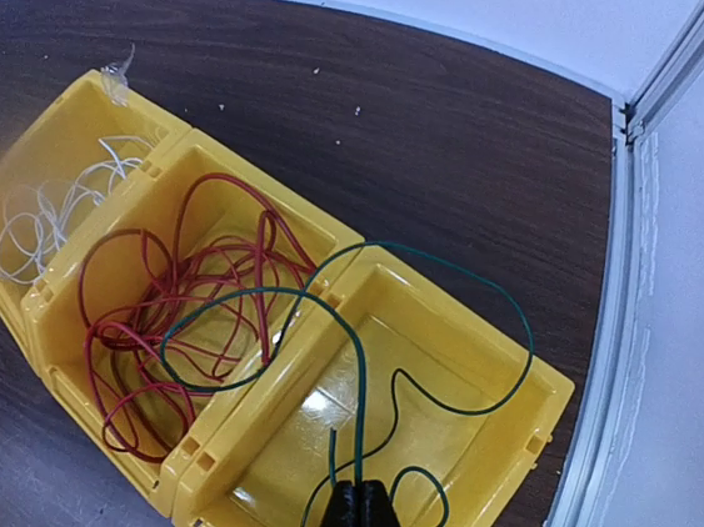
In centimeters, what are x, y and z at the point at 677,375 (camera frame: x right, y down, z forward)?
(22.6, 7.6, 22.7)

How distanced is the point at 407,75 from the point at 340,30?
0.284 ft

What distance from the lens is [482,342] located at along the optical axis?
0.592 ft

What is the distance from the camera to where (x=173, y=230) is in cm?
23.6

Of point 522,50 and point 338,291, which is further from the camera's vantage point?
point 522,50

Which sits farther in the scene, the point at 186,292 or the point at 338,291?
the point at 186,292

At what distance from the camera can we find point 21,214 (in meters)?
0.243

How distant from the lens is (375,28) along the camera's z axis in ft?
1.196

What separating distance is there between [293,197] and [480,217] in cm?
14.6

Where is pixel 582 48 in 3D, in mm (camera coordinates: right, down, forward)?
(226, -214, 339)

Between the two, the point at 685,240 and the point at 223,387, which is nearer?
the point at 223,387

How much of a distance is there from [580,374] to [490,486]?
128 millimetres

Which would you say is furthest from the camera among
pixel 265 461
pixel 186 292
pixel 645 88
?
pixel 645 88

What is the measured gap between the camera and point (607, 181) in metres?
0.304

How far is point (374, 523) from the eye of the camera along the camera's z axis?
2.73 inches

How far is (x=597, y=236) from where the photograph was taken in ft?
0.934

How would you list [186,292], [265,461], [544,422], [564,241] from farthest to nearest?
[564,241] → [186,292] → [265,461] → [544,422]

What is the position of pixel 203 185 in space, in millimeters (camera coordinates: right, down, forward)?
(-86, -45, 232)

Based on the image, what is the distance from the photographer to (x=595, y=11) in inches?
11.70

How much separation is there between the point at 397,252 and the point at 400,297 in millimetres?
85

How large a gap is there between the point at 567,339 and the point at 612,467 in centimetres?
11.3

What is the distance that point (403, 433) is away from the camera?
0.234 m

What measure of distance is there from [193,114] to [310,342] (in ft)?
0.803
